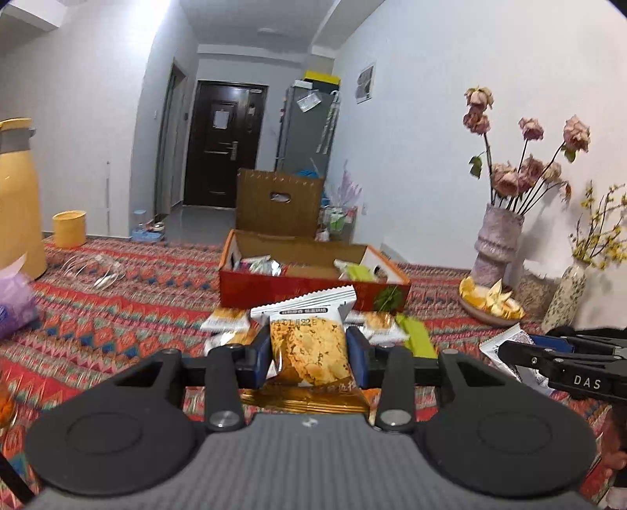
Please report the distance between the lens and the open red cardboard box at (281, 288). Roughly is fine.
0.5m
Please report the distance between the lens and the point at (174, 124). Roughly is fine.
3.4m
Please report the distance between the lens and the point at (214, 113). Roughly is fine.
4.1m
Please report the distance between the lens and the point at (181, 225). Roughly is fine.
3.4m
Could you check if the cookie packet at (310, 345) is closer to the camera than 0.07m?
nope
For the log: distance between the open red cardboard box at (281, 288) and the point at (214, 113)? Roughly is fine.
4.6m
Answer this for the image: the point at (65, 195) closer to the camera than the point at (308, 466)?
nope
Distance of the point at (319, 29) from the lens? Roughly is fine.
2.7m
